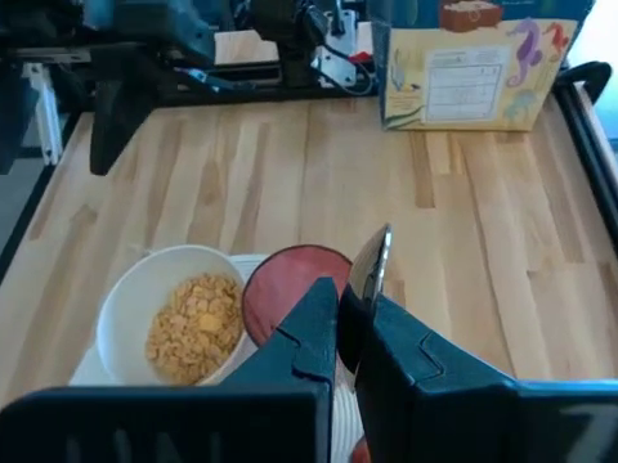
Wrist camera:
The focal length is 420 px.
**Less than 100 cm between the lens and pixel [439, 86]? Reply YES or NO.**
YES

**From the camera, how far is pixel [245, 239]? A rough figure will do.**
52 cm

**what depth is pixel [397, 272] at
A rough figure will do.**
47 cm

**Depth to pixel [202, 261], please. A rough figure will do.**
44 cm

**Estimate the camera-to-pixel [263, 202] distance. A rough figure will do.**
55 cm

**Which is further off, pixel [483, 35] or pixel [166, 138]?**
Pixel [166, 138]

